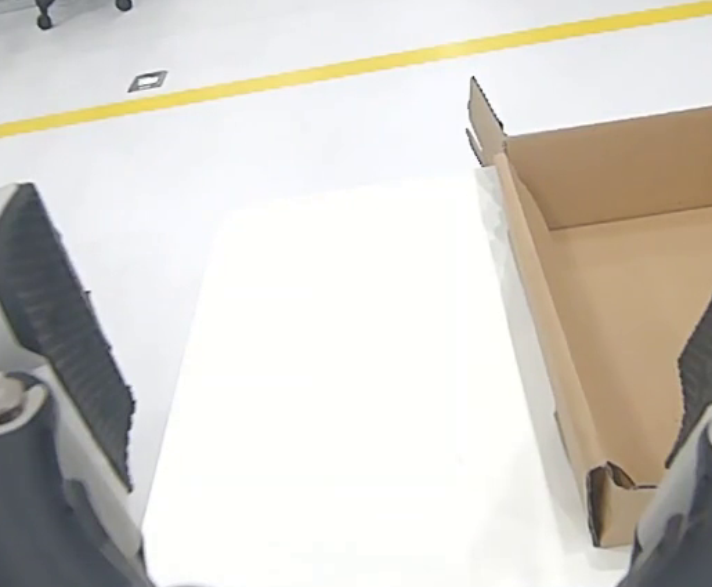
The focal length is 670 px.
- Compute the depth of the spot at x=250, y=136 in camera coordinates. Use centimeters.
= 191.3
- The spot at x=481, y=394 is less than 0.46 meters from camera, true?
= Yes
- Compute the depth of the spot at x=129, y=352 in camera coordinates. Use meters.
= 1.431
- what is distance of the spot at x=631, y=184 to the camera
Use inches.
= 16.1
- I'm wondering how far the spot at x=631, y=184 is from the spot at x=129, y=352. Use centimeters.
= 122.9
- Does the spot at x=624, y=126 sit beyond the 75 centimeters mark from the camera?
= No
